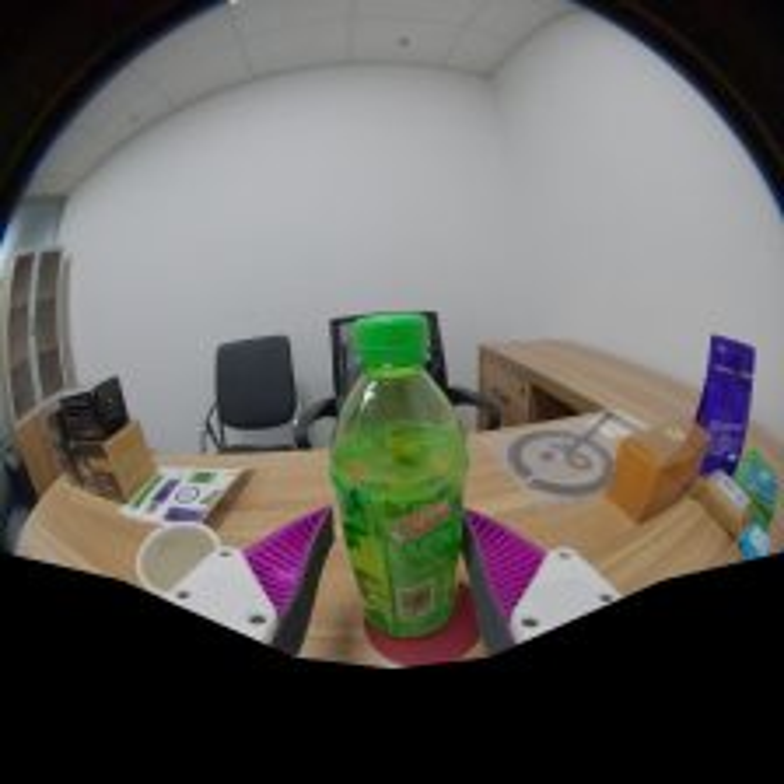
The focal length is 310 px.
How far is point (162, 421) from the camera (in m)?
1.513
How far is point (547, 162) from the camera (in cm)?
101.2
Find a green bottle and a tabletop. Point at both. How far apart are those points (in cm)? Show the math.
Green bottle: at (400, 491), depth ≈ 10.0 cm
Tabletop: at (246, 512), depth ≈ 29.8 cm
Gap across the image ≈ 19.9 cm
Depth gap = 29.8 - 10.0 = 19.8 cm
Total distance = sqrt(gap across the image^2 + depth gap^2) = sqrt(19.9^2 + 19.8^2) = 28.1 cm
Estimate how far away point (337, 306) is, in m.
1.479
